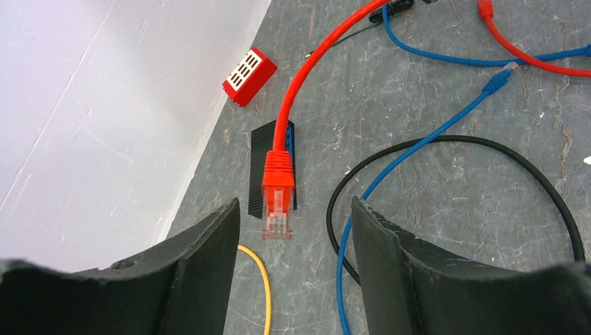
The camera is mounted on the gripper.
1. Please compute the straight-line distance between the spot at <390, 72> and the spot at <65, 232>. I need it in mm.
537 mm
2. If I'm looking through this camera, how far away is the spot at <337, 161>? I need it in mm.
399 mm
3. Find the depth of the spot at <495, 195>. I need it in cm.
27.9 cm
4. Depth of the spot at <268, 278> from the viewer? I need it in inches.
15.6 in
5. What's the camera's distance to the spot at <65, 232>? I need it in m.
0.464 m
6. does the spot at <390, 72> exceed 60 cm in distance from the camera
no
